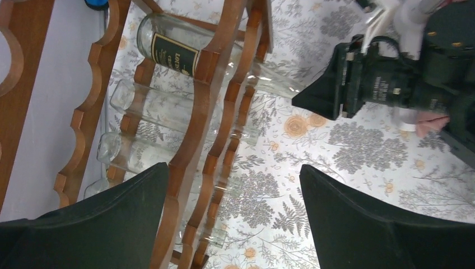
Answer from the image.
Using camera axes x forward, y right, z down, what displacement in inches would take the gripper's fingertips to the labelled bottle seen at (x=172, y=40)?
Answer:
[9.3, -4.1, -6.8]
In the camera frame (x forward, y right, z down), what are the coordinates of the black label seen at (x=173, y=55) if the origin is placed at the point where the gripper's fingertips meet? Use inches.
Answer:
[9.4, -4.0, -5.9]
